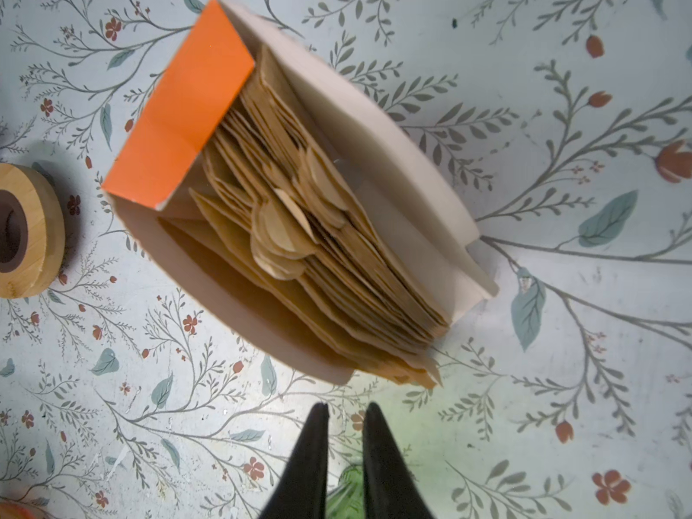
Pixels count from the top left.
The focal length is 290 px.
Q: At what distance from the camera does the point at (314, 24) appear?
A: It's about 6.8 inches away.
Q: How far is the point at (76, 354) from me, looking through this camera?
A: Close to 10.0 inches.
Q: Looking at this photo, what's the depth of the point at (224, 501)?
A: It's about 8.6 inches away.
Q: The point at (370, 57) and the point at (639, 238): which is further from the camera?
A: The point at (370, 57) is farther.
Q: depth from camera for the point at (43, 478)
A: It's roughly 10.9 inches from the lens.
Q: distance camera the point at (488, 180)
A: The depth is 6.1 inches.
